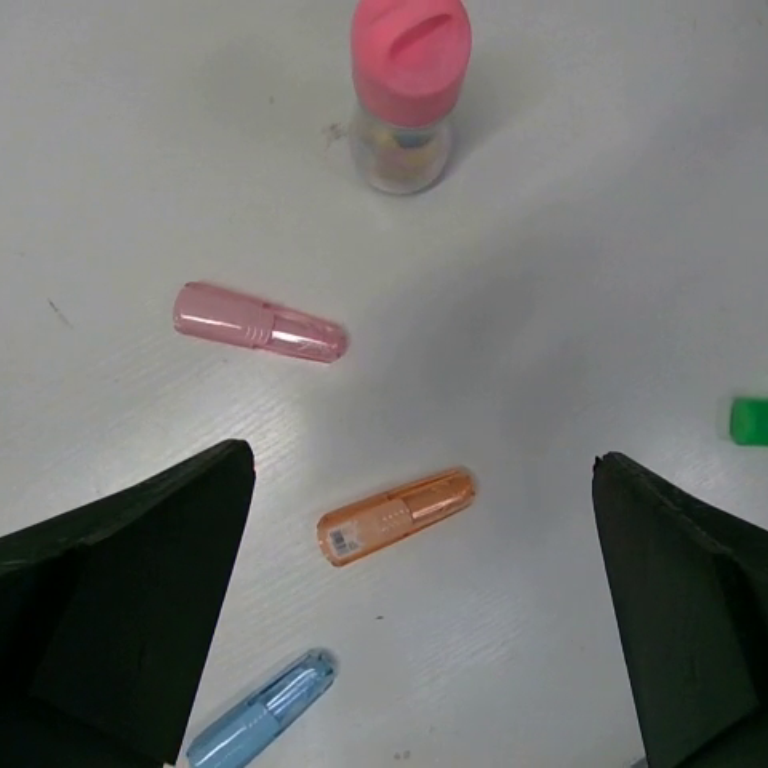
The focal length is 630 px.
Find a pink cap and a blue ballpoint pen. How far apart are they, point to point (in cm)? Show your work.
Pink cap: at (410, 44), depth ≈ 20.7 cm
Blue ballpoint pen: at (244, 732), depth ≈ 31.8 cm
Gap across the image ≈ 30.4 cm
Depth gap = 31.8 - 20.7 = 11.1 cm
Distance = sqrt(gap across the image^2 + depth gap^2) = sqrt(30.4^2 + 11.1^2) = 32.4 cm
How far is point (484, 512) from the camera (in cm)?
34.4
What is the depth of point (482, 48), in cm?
33.7
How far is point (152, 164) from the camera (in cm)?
31.8
